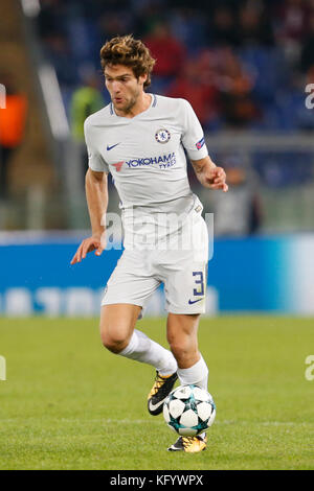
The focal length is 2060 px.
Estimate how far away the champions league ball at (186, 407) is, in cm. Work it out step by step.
Opposite edges: (162, 410), (215, 410)
Actual size ≈ 29.7 cm
Size in the image = 215 - 162 = 53 px
Distance from the camera = focal length * actual size / size in the image = 2060 * 29.7 / 53 = 1154.4 cm
